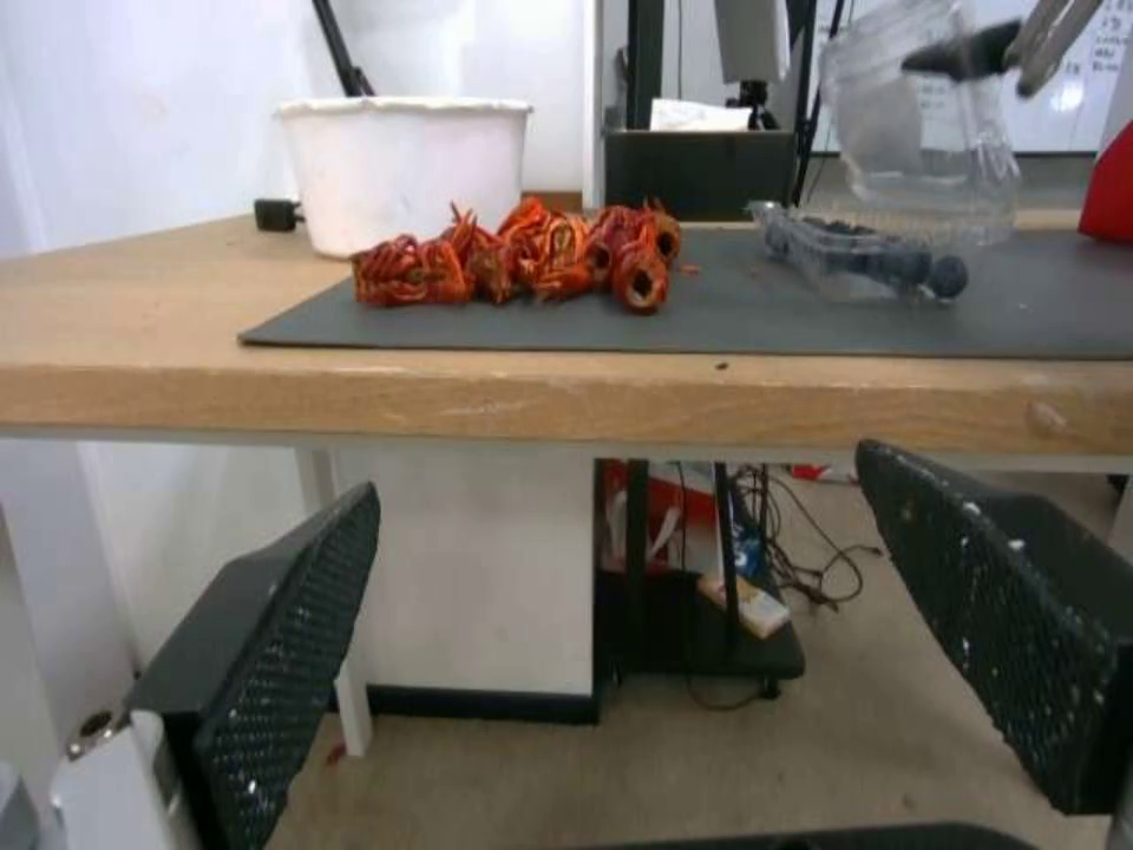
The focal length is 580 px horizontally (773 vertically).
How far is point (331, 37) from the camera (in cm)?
74.5
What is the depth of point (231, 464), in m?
1.056
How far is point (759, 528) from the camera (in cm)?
152.2
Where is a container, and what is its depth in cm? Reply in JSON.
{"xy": [384, 163], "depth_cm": 44.1}
